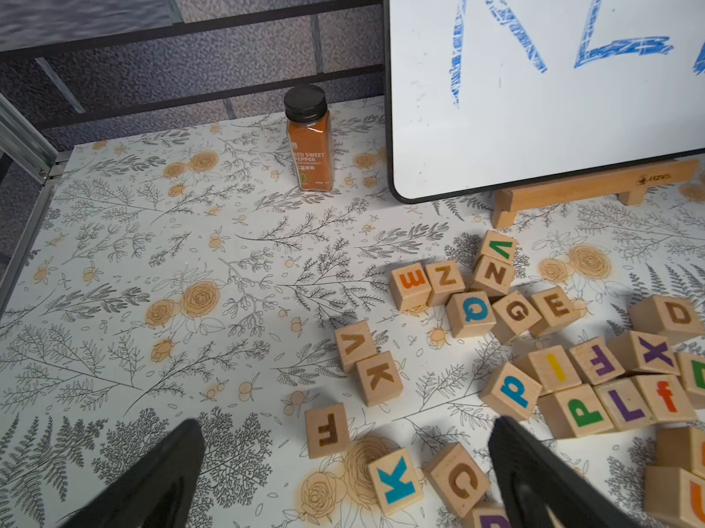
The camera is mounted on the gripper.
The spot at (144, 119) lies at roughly 450mm from the camera.
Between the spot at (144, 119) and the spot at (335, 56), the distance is 310mm.
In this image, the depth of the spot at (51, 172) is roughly 434mm.
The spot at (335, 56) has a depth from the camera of 448mm.
